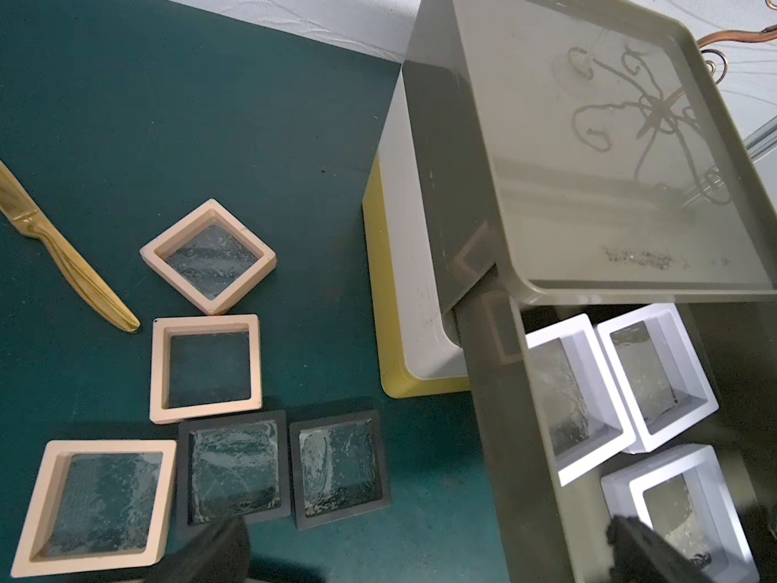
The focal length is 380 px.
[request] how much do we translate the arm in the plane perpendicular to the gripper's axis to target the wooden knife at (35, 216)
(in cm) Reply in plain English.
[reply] The move is 29.0cm to the left and 3.3cm up.
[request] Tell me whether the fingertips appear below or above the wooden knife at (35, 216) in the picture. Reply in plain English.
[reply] The fingertips appear below the wooden knife at (35, 216) in the picture.
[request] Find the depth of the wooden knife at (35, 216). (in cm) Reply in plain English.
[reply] Roughly 27.7cm from the viewpoint.
